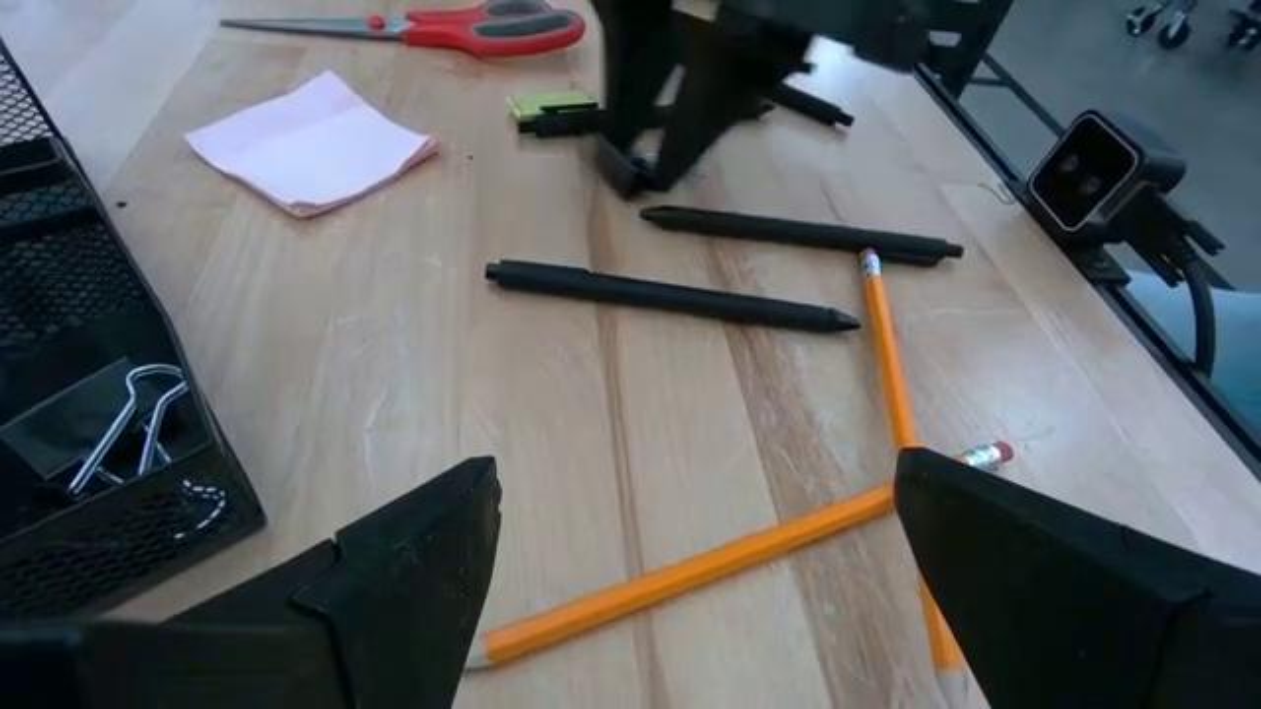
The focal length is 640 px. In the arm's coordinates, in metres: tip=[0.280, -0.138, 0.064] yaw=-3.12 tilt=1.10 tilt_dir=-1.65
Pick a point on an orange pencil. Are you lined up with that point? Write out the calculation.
Orange pencil: at (611, 603)
Where the gripper would land if lowered vertically: (624, 628)
Error right in the picture ≈ -0.004 m
Error up in the picture ≈ 0.005 m
Picture right, in the arm's axes = (cos(yaw), sin(yaw)) = (cos(-3.12), sin(-3.12)) = (-1.000, -0.022)
Picture up, in the arm's axes = (-sin(yaw), cos(yaw)) = (0.022, -1.000)
Move = error right × picture right + error up × picture up = -0.004 × (-1.000, -0.022) + 0.005 × (0.022, -1.000) = (0.004, -0.005) m
Goal = tip + move = (0.280, -0.138) + (0.004, -0.005) = (0.284, -0.143) m
Distance to move = √(0.004² + (-0.005)²) = 0.006 m
Lined up (within 0.02 m)? 0.006 < 0.02, so yes
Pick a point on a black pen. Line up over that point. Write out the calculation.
Black pen: at (566, 282)
Where the gripper would land if lowered vertically: (624, 628)
Error right in the picture ≈ -0.024 m
Error up in the picture ≈ 0.122 m
Picture right, in the arm's axes = (cos(yaw), sin(yaw)) = (cos(-3.12), sin(-3.12)) = (-1.000, -0.022)
Picture up, in the arm's axes = (-sin(yaw), cos(yaw)) = (0.022, -1.000)
Move = error right × picture right + error up × picture up = -0.024 × (-1.000, -0.022) + 0.122 × (0.022, -1.000) = (0.027, -0.121) m
Goal = tip + move = (0.280, -0.138) + (0.027, -0.121) = (0.307, -0.259) m
Distance to move = √(0.027² + (-0.121)²) = 0.124 m
Lined up before moving (within 0.02 m)? 0.124 ≥ 0.02, so no
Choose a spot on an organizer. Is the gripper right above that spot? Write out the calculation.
Organizer: at (93, 542)
Where the gripper would land if lowered vertically: (624, 628)
Error right in the picture ≈ -0.120 m
Error up in the picture ≈ 0.005 m
Picture right, in the arm's axes = (cos(yaw), sin(yaw)) = (cos(-3.12), sin(-3.12)) = (-1.000, -0.022)
Picture up, in the arm's axes = (-sin(yaw), cos(yaw)) = (0.022, -1.000)
Move = error right × picture right + error up × picture up = -0.120 × (-1.000, -0.022) + 0.005 × (0.022, -1.000) = (0.120, -0.002) m
Goal = tip + move = (0.280, -0.138) + (0.120, -0.002) = (0.400, -0.140) m
Distance to move = √(0.120² + (-0.002)²) = 0.120 m
Lined up (within 0.02 m)? 0.120 ≥ 0.02, so no
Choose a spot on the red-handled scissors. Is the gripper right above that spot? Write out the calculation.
Red-handled scissors: at (505, 28)
Where the gripper would land if lowered vertically: (624, 628)
Error right in the picture ≈ -0.074 m
Error up in the picture ≈ 0.323 m
Picture right, in the arm's axes = (cos(yaw), sin(yaw)) = (cos(-3.12), sin(-3.12)) = (-1.000, -0.022)
Picture up, in the arm's axes = (-sin(yaw), cos(yaw)) = (0.022, -1.000)
Move = error right × picture right + error up × picture up = -0.074 × (-1.000, -0.022) + 0.323 × (0.022, -1.000) = (0.081, -0.321) m
Goal = tip + move = (0.280, -0.138) + (0.081, -0.321) = (0.361, -0.459) m
Distance to move = √(0.081² + (-0.321)²) = 0.331 m
Lined up (within 0.02 m)? 0.331 ≥ 0.02, so no
